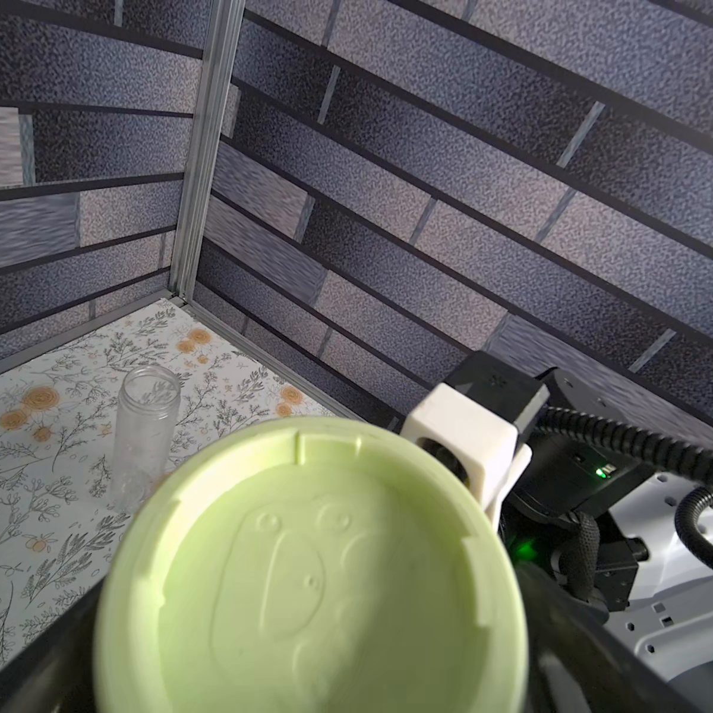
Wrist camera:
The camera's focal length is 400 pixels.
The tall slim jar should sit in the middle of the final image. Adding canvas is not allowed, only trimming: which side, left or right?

right

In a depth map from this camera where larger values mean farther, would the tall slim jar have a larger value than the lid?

yes

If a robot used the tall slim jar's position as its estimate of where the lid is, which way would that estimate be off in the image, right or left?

left

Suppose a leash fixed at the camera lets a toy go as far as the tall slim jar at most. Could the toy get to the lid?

yes

